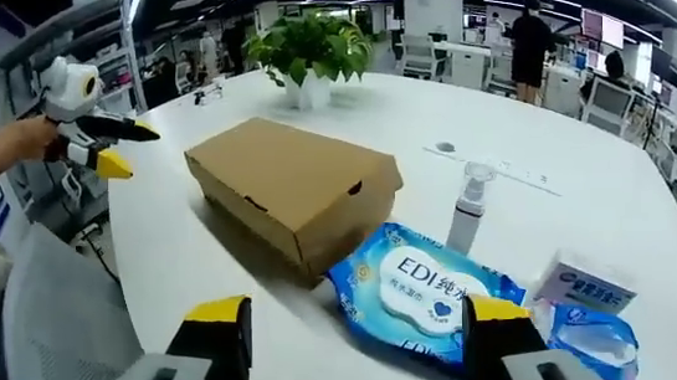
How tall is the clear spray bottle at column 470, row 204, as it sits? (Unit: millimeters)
As it sits, the clear spray bottle at column 470, row 204 is 119 mm tall.

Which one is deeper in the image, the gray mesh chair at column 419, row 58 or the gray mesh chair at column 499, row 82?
Of the gray mesh chair at column 499, row 82 and the gray mesh chair at column 419, row 58, the camera is farther from the gray mesh chair at column 419, row 58.

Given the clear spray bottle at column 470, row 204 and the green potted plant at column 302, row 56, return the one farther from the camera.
Looking at the clear spray bottle at column 470, row 204 and the green potted plant at column 302, row 56, the one further back is the green potted plant.

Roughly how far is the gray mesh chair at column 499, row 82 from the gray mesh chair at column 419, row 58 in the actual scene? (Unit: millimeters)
The 3D distance between the gray mesh chair at column 499, row 82 and the gray mesh chair at column 419, row 58 comes to 1087 mm.

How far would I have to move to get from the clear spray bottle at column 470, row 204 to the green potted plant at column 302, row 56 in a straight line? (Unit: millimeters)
Between the clear spray bottle at column 470, row 204 and the green potted plant at column 302, row 56, the distance is 600 mm.

